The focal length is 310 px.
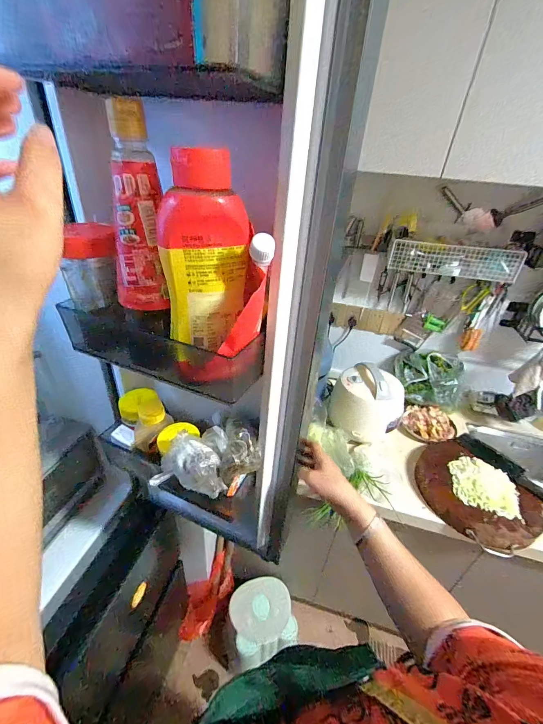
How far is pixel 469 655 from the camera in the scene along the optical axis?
0.994 ft

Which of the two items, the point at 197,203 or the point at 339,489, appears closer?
the point at 197,203

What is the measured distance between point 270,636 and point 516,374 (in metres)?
1.230

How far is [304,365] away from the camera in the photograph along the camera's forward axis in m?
0.412

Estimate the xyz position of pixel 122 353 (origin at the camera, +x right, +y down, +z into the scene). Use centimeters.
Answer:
(-19.4, -1.1, 40.2)

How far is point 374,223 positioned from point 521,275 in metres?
0.459

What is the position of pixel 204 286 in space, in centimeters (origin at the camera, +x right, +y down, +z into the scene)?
(-7.0, -7.8, 32.2)

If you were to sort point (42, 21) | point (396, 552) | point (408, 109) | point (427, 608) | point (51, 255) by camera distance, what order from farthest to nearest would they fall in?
point (408, 109) → point (396, 552) → point (427, 608) → point (42, 21) → point (51, 255)

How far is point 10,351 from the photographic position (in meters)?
0.184

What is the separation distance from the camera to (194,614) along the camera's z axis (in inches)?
45.10

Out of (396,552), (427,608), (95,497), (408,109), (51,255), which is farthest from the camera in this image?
(408,109)

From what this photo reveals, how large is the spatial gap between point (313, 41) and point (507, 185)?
1021 mm

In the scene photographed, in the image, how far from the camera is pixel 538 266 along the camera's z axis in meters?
0.898

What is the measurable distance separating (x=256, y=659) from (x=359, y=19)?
1.500 metres

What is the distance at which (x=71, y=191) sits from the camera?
399 mm

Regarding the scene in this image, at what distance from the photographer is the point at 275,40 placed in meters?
0.240

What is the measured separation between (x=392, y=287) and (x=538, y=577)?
3.065 ft

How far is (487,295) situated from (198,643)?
61.88 inches

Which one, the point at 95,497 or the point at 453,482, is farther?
the point at 453,482

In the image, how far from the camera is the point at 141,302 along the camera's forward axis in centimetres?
35.2

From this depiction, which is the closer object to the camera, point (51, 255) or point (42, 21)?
point (51, 255)

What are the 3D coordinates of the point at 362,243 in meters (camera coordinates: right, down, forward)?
(0.311, -0.405, 1.058)

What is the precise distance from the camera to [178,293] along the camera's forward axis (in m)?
0.324
